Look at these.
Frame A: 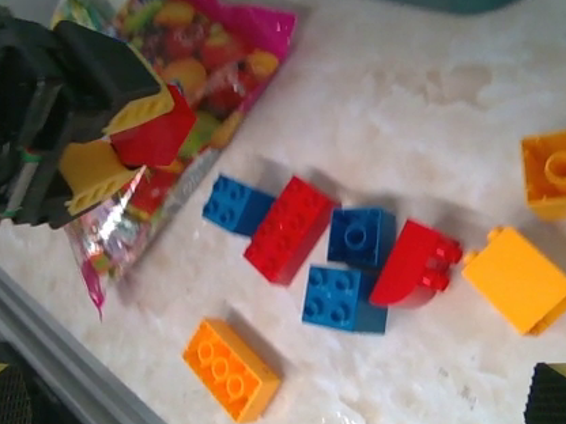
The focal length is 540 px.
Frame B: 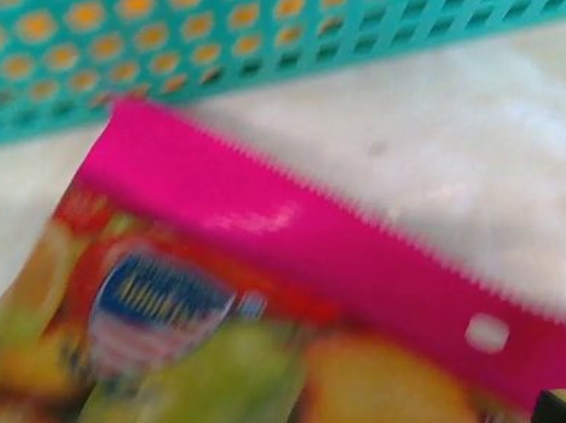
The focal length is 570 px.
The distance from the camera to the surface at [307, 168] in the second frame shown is 16.4 cm.
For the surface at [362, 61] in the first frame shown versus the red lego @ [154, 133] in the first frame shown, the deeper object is the surface at [362, 61] in the first frame shown.
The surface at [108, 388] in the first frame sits 42.9 cm from the camera.
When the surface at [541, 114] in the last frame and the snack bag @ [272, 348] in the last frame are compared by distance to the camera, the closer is the snack bag @ [272, 348] in the last frame.
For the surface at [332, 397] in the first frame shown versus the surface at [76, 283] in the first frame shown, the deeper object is the surface at [76, 283] in the first frame shown.
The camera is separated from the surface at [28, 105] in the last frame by 14.6 cm.
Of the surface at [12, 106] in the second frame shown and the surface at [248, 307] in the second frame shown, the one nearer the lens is the surface at [248, 307] in the second frame shown.
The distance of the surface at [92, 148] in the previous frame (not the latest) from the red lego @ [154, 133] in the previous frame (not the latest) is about 3.5 cm.
